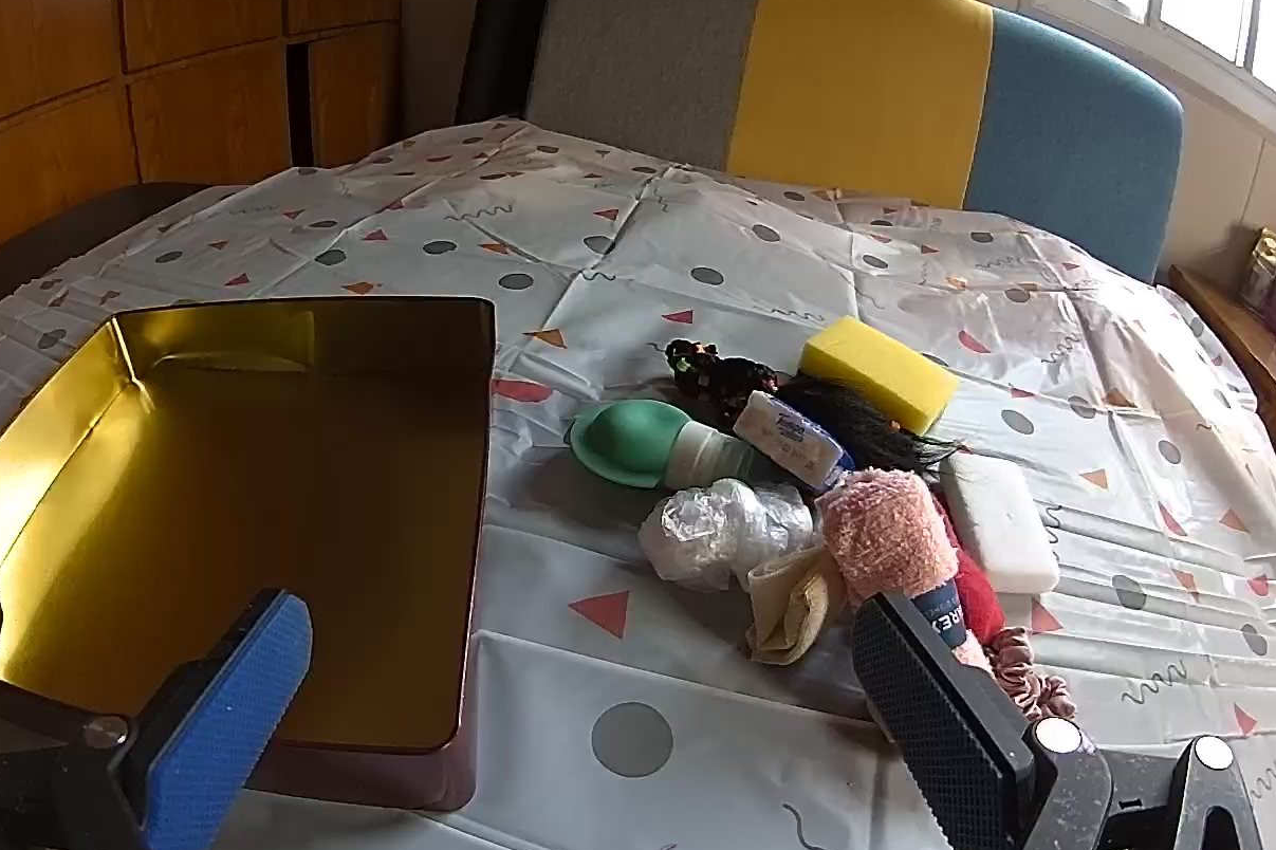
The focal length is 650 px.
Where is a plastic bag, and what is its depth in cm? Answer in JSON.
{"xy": [699, 539], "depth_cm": 26.2}
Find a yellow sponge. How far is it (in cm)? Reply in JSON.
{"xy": [851, 353], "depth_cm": 41.4}
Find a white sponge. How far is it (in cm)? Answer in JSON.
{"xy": [986, 492], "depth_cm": 32.8}
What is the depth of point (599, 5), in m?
0.971
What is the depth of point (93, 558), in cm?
25.8
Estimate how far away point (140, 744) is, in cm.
5.9
